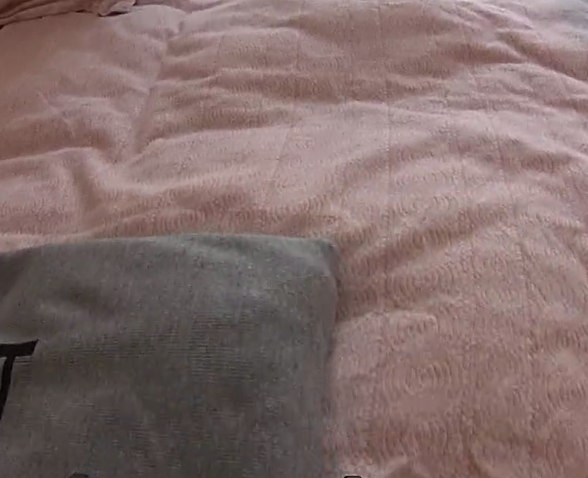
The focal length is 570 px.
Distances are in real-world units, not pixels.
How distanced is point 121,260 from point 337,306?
0.374ft

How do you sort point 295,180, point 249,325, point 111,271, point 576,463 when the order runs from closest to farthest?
point 576,463, point 249,325, point 111,271, point 295,180

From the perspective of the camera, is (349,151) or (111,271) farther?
(349,151)

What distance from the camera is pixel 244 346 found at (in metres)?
0.245

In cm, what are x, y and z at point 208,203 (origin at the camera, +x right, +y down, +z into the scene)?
(-5.1, -2.2, 35.0)

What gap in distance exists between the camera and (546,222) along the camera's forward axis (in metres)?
0.300

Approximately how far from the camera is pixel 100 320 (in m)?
0.272

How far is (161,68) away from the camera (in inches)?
20.84

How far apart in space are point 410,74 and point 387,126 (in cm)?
7.9

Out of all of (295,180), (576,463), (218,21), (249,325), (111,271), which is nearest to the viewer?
(576,463)

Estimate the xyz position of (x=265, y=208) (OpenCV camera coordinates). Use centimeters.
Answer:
(-1.6, -1.8, 33.6)

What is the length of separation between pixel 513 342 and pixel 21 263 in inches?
10.51

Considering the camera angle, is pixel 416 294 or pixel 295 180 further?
pixel 295 180

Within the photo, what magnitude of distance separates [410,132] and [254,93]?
0.138 meters

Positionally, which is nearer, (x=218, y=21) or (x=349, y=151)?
(x=349, y=151)

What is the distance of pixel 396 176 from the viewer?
0.343 metres

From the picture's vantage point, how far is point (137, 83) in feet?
1.705

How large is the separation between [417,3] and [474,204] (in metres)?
0.268

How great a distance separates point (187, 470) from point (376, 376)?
91mm

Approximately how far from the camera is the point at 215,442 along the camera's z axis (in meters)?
0.225

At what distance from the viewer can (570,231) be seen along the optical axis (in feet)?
0.964

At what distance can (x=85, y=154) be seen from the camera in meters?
0.444

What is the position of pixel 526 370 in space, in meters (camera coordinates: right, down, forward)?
(0.104, 0.053, 0.235)
